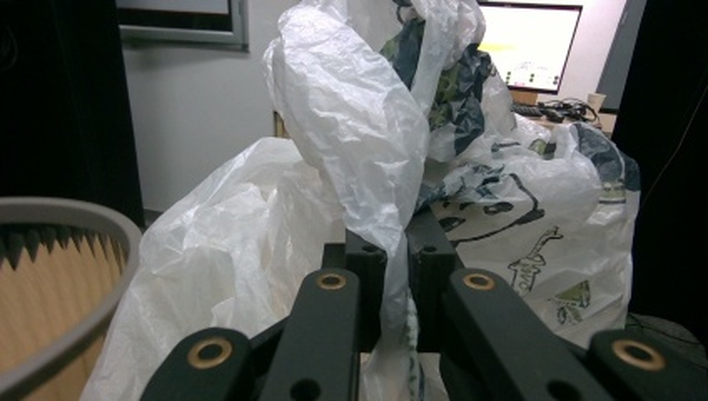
Q1. The spot at pixel (x=97, y=117) or the spot at pixel (x=368, y=84), farther from camera? Answer in JSON.
A1. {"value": "spot at pixel (x=97, y=117)"}

Q2. How much distance separates the camera from the spot at pixel (x=535, y=74) in metres? Answer in JSON.
A2. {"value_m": 1.58}

Q3. the camera and the spot at pixel (x=107, y=149) more than 2.7 metres apart? Answer in JSON.
A3. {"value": false}

Q4. Is the spot at pixel (x=64, y=119) further away from the camera than the spot at pixel (x=186, y=101)? Answer in JSON.
A4. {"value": false}

Q5. Give the depth of the spot at pixel (x=483, y=174) relative to the camera. I need it in metres. Answer in JSON.
A5. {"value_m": 0.14}

Q6. what's the real distance the spot at pixel (x=64, y=119) to the spot at pixel (x=535, y=74)
I need it in metres. Answer in JSON.
A6. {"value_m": 1.92}

Q7. Estimate the distance that separates the spot at pixel (x=107, y=149) and the spot at pixel (x=483, y=174). I need it in metres. Answer in JSON.
A7. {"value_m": 1.75}

